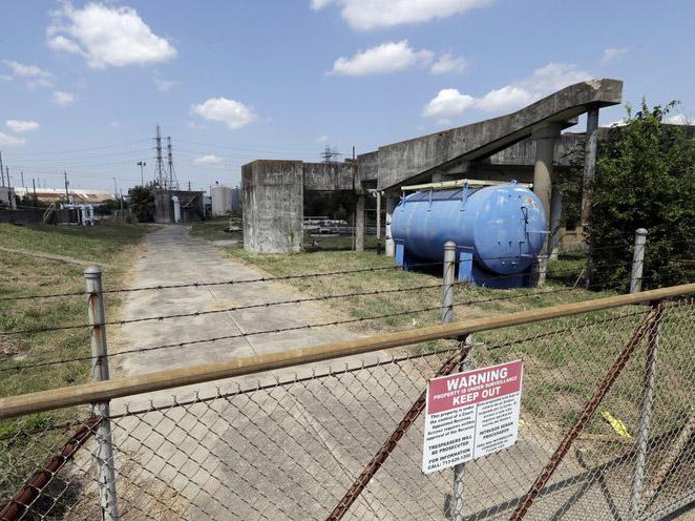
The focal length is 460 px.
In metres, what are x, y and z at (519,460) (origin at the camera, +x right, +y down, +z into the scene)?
(1.59, 1.85, 4.26)

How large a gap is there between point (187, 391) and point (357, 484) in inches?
158

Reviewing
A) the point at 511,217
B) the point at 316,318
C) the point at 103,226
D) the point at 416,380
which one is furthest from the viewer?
the point at 103,226

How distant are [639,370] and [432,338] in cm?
559

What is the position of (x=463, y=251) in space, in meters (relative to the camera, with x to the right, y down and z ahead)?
(3.05, -0.23, 12.19)

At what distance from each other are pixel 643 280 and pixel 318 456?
9922mm

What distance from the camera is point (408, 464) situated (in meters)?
4.21

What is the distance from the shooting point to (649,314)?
3.05 metres

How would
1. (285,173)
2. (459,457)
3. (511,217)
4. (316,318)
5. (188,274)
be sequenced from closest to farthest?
(459,457), (316,318), (511,217), (188,274), (285,173)

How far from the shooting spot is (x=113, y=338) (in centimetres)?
805

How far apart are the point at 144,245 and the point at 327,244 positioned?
10942 mm

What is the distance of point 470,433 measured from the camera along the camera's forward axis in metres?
2.36

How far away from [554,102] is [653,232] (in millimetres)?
4262

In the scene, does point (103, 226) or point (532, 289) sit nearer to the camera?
point (532, 289)

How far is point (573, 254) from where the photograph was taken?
72.9ft

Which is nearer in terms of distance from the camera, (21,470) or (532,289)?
(21,470)

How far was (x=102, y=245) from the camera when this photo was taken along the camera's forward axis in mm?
24878

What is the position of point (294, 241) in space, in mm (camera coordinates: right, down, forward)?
(-2561, -935, 22362)

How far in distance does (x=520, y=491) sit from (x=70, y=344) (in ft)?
23.2

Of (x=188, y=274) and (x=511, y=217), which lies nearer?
(x=511, y=217)

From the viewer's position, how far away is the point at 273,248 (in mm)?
22210

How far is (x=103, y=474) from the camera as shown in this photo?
1887mm

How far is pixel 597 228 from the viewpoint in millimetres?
11588
